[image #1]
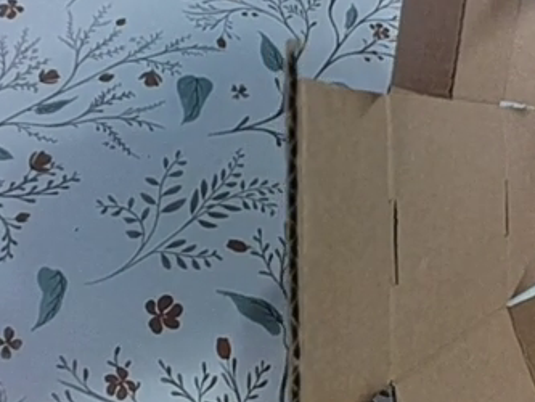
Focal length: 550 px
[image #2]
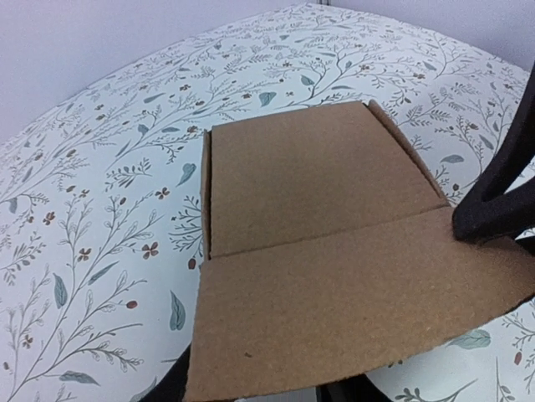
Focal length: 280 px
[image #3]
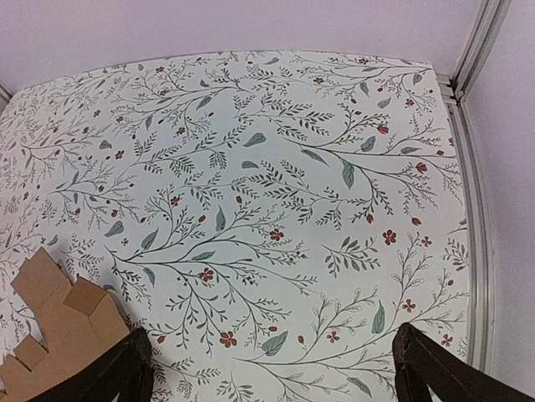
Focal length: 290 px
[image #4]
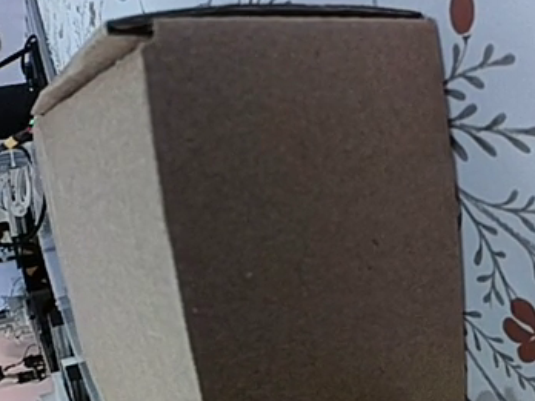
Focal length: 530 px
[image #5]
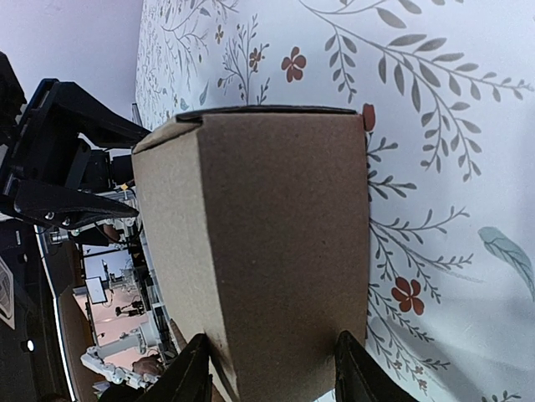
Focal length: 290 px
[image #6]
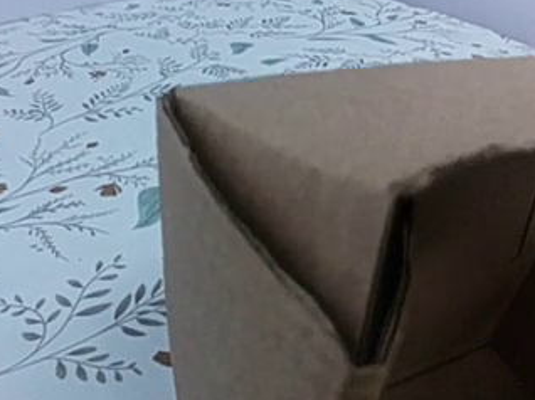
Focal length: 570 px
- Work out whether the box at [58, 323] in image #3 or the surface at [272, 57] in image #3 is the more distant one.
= surface at [272, 57] in image #3
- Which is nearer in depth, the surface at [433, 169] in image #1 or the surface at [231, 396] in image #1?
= surface at [433, 169] in image #1
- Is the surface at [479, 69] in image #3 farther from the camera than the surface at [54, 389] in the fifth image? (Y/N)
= N
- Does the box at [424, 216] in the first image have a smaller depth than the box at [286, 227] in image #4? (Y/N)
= N
